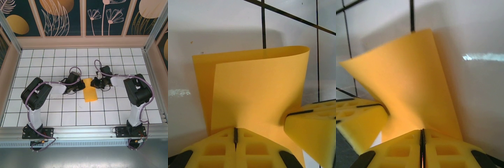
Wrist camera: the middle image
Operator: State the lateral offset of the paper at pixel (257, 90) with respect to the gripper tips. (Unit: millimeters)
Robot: 14 millimeters right.
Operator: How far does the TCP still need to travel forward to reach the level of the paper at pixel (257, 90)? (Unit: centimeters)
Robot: About 1.3 centimeters.
